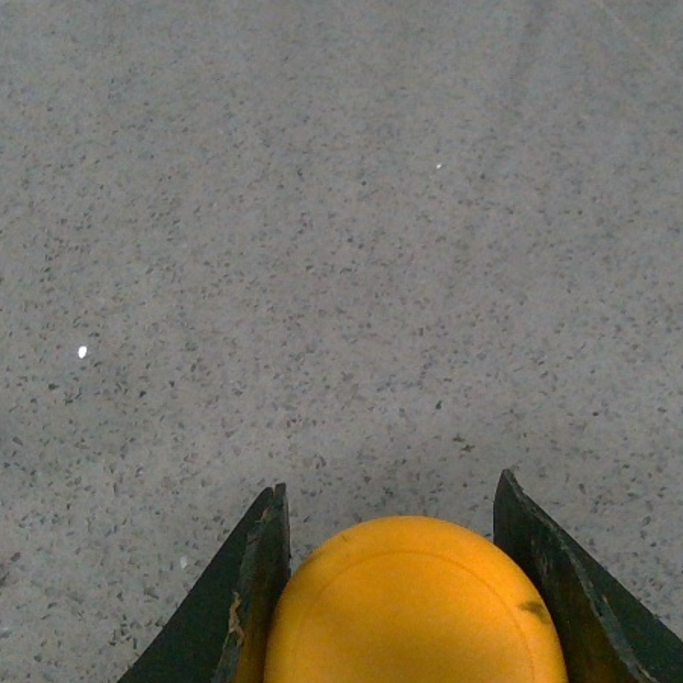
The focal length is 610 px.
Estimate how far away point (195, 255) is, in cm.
24.8
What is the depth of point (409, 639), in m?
0.075
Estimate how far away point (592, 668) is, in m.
0.066
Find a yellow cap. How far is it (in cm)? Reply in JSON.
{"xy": [409, 626], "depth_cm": 7.6}
